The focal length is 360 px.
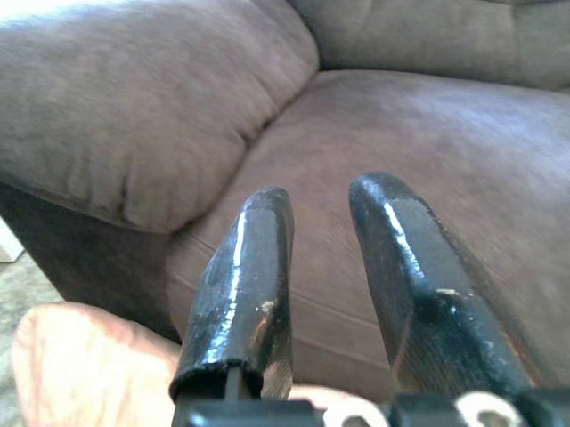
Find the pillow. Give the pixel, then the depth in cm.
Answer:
(80, 365), 33.2 cm

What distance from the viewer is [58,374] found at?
0.329 metres

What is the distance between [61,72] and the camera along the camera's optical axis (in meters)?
0.255

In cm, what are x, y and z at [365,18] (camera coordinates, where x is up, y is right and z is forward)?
(32.2, 14.0, 60.2)

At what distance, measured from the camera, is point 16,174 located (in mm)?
259

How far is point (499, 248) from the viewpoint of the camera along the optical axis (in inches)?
11.25

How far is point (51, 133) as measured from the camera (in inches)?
9.64

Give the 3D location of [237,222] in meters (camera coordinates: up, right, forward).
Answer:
(-0.003, -0.009, 0.073)

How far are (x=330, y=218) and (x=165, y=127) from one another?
156 millimetres

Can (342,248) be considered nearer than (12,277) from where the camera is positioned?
Yes

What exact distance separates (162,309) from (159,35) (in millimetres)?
274

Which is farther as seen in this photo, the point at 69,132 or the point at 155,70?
the point at 155,70

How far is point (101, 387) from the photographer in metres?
0.327

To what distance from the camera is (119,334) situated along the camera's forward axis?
361 millimetres

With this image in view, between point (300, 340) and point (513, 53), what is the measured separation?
582 mm

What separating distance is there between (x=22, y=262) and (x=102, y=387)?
697 mm

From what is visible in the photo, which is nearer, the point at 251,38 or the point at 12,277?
the point at 251,38

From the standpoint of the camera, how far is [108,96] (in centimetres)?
25.9
